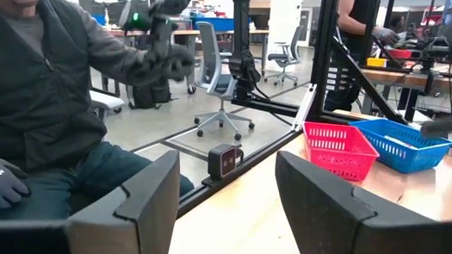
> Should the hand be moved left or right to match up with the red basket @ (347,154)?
right
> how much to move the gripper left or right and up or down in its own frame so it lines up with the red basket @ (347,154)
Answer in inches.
9.2 to the right / 6.9 down
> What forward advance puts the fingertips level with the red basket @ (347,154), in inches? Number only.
13.0
